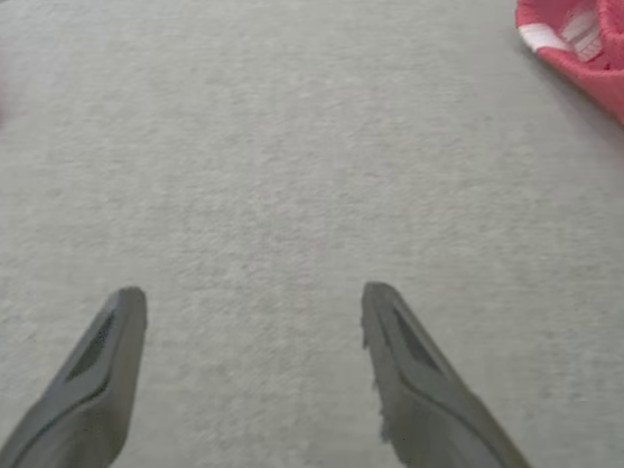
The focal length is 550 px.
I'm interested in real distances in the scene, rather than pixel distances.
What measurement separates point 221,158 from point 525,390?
0.118m

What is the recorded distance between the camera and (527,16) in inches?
9.56

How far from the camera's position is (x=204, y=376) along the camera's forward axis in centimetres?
13.9

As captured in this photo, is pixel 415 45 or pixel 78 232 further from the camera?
pixel 415 45

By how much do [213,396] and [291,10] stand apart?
202 millimetres

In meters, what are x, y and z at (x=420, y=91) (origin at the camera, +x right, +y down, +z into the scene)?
(0.042, -0.056, 0.224)

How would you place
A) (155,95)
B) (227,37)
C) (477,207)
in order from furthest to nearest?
(227,37) → (155,95) → (477,207)

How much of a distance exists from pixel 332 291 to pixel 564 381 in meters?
0.064

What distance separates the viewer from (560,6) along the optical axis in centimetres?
24.1

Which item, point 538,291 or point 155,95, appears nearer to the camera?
point 538,291

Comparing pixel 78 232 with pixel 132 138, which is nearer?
pixel 78 232

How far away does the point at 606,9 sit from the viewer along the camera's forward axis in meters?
0.214

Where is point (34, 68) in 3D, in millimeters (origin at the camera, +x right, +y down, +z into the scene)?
(-119, -71, 225)

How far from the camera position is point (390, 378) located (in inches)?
3.39

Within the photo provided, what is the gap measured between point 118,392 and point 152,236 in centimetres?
9.0

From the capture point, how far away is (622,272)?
6.72 inches

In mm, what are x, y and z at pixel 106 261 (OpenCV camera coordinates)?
(-61, 8, 159)

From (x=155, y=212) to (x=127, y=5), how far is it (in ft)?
0.497

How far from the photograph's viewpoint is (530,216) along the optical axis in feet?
0.597

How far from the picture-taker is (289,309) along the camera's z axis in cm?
15.3

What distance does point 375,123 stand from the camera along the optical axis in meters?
0.208

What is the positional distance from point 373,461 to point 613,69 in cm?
15.2

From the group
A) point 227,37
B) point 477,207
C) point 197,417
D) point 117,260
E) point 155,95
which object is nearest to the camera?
point 197,417
